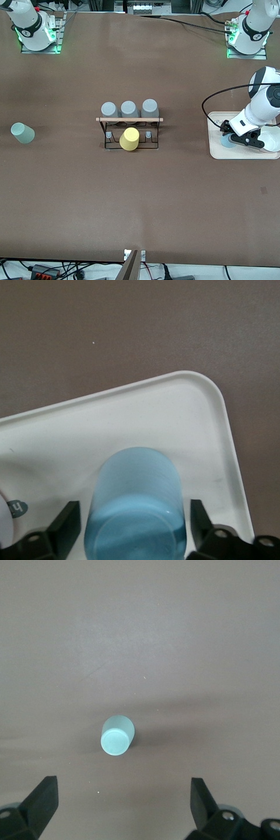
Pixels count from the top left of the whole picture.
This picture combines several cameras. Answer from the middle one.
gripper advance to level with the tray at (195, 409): 3.7 centimetres.
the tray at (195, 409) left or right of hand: Right.
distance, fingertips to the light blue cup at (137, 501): 5.1 centimetres.
